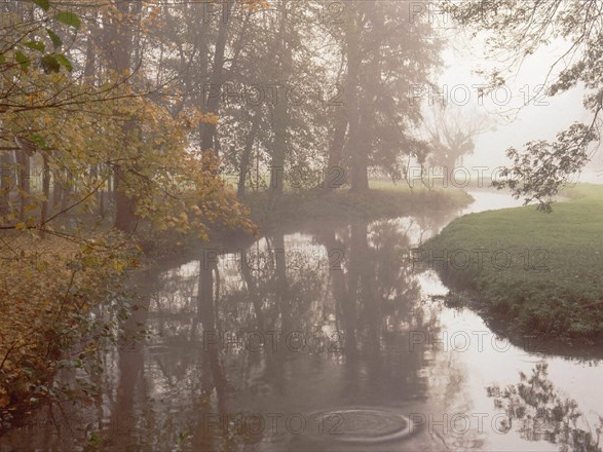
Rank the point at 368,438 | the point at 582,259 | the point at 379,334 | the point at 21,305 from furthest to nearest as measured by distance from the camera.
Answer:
1. the point at 582,259
2. the point at 379,334
3. the point at 21,305
4. the point at 368,438

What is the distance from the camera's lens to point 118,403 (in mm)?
11246

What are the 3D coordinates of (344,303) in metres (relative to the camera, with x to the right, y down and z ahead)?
(1.26, 2.26, 19.48)

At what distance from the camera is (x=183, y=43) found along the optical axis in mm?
29833

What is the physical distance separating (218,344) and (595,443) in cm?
799

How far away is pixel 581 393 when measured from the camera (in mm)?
12191

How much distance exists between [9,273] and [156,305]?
4.30 meters

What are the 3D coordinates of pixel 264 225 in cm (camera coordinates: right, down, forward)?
(-187, -3, 3391)

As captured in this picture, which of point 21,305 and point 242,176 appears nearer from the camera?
point 21,305

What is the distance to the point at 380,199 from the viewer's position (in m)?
45.3

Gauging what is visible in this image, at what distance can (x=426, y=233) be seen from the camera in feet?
112

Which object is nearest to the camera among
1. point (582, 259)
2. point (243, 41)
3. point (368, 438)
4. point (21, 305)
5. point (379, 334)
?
point (368, 438)

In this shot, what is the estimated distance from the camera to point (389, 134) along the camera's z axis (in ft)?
144

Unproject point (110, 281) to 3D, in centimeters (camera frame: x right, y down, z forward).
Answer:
(-335, 98, 1175)

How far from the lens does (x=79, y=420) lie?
10.4 m

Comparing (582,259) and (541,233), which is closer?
(582,259)

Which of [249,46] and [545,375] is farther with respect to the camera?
[249,46]

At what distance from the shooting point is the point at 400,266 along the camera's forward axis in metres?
25.3

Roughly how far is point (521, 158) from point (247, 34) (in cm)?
1720

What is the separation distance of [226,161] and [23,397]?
20920 mm

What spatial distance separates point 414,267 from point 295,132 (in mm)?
9928

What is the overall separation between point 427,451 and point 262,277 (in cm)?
1406

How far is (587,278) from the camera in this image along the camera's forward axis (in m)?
17.8
